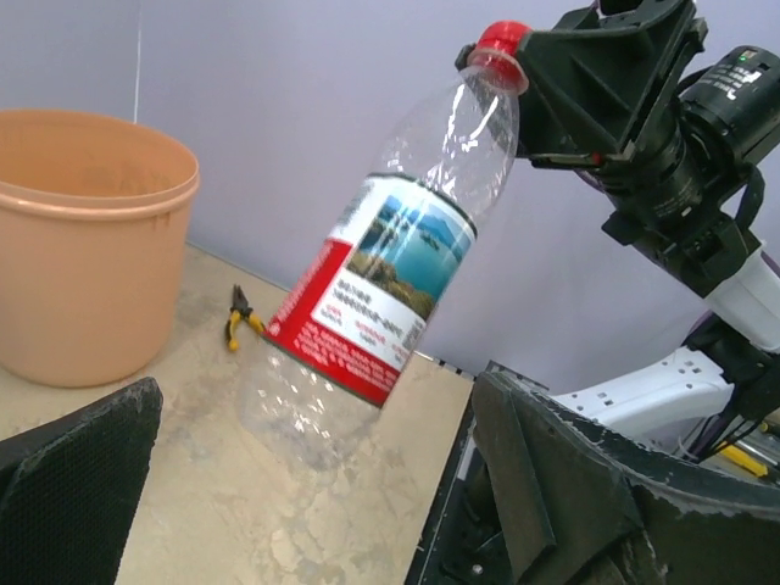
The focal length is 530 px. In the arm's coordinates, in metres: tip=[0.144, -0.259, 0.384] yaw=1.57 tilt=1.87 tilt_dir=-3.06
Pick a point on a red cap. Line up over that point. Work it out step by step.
Red cap: at (502, 35)
Spot straight below the gripper: below the picture
Gap right in the picture ≈ 0.057 m
Gap up in the picture ≈ 0.164 m
Picture right, in the arm's axes = (cos(yaw), sin(yaw)) = (cos(1.57), sin(1.57)) = (0.001, 1.000)
Picture up, in the arm's axes = (-sin(yaw), cos(yaw)) = (-1.000, 0.001)
Move = gap right * picture right + gap up * picture up = 0.057 * (0.001, 1.000) + 0.164 * (-1.000, 0.001) = (-0.164, 0.057) m
Goal = tip + move = (0.144, -0.259) + (-0.164, 0.057) = (-0.020, -0.202) m
Length of the move = sqrt((-0.164)^2 + 0.057^2) = 0.174 m
Lined up to begin with (within 0.02 m)? 0.174 >= 0.02, so no
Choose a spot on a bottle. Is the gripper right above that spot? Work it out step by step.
Bottle: at (347, 323)
Spot straight below the gripper: below the picture
Gap right in the picture ≈ 0.010 m
Gap up in the picture ≈ 0.062 m
Picture right, in the arm's axes = (cos(yaw), sin(yaw)) = (cos(1.57), sin(1.57)) = (0.001, 1.000)
Picture up, in the arm's axes = (-sin(yaw), cos(yaw)) = (-1.000, 0.001)
Move = gap right * picture right + gap up * picture up = 0.010 * (0.001, 1.000) + 0.062 * (-1.000, 0.001) = (-0.062, 0.010) m
Goal = tip + move = (0.144, -0.259) + (-0.062, 0.010) = (0.082, -0.249) m
Length of the move = sqrt((-0.062)^2 + 0.010^2) = 0.063 m
Lined up (within 0.02 m)? 0.063 >= 0.02, so no
